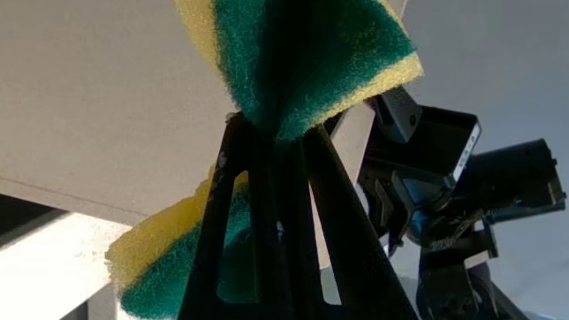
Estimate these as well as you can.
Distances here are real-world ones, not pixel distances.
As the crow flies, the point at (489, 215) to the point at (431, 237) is 4 centimetres.
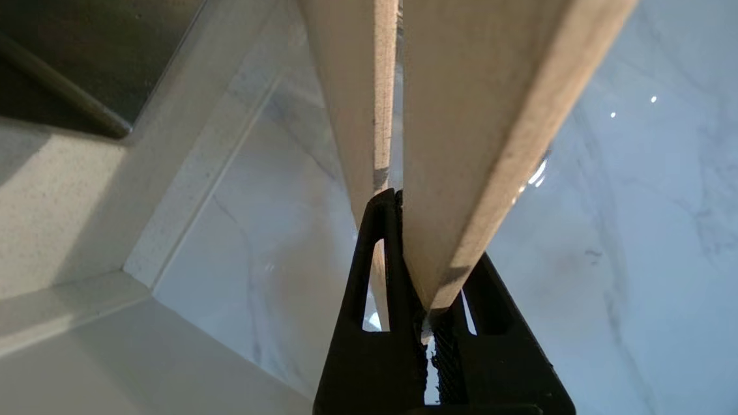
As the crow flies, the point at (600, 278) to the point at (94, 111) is 57 centimetres.
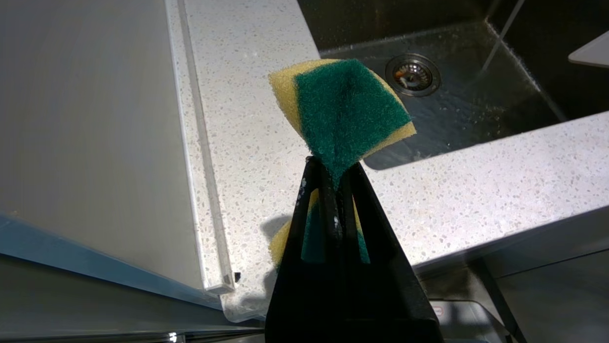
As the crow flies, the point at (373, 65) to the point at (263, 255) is 53 centimetres.
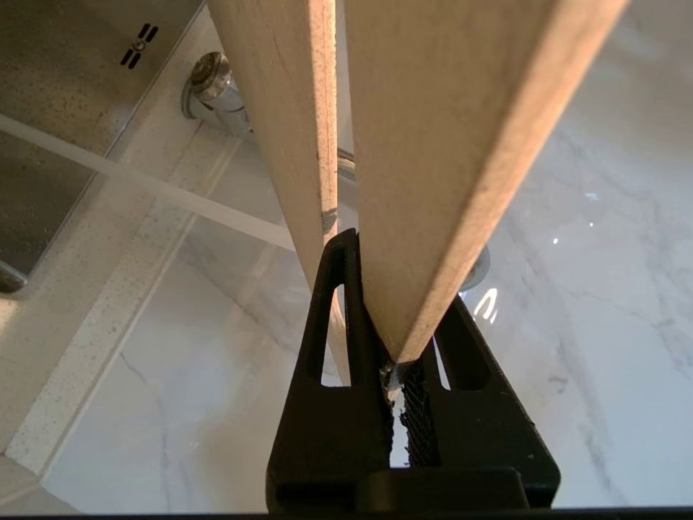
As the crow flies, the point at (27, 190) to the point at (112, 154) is 8 centimetres.
